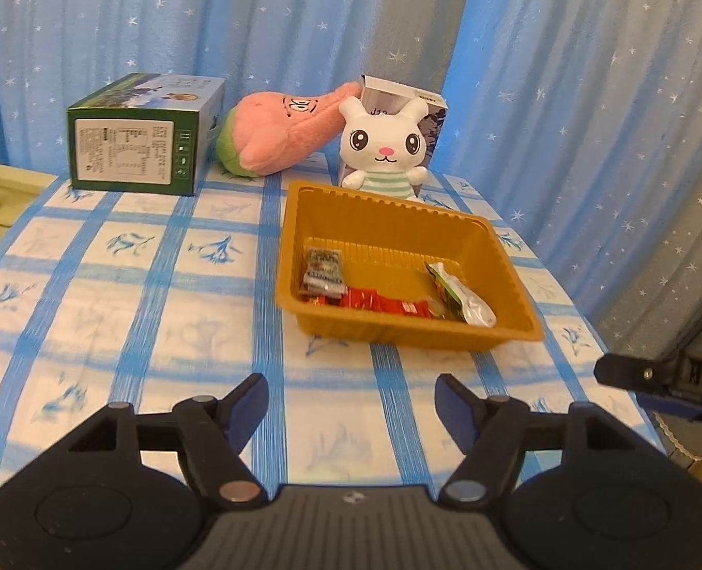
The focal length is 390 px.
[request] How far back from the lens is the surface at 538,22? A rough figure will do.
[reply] Approx. 59 centimeters
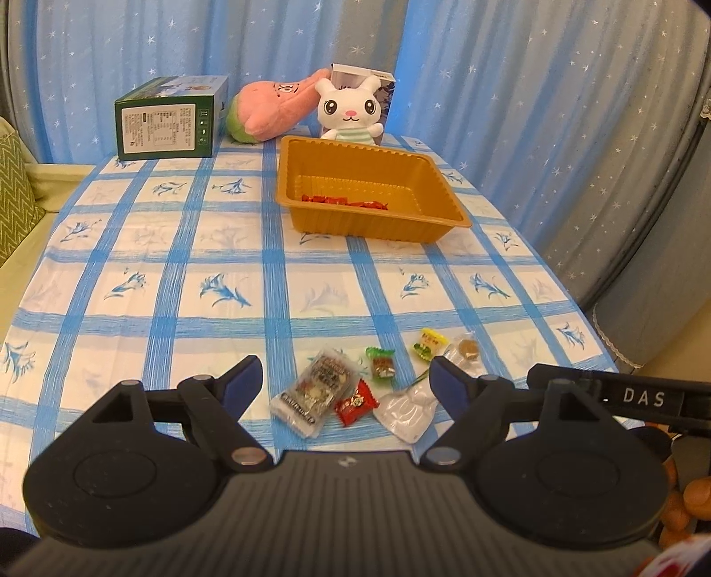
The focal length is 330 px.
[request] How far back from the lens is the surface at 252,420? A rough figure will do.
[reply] Approx. 25 centimeters
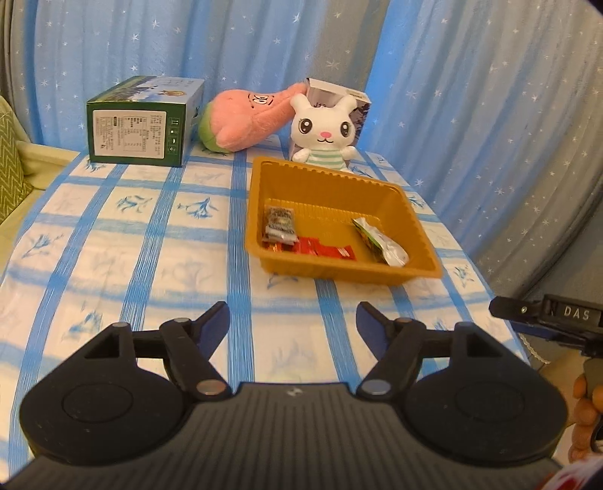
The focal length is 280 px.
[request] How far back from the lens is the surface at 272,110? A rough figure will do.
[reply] Approx. 53 centimeters
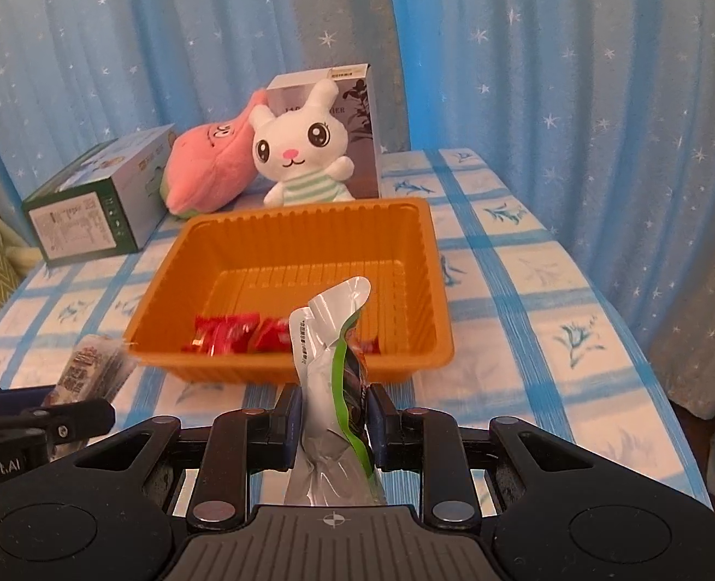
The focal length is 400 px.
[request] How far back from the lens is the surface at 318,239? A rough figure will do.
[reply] Approx. 44 centimeters
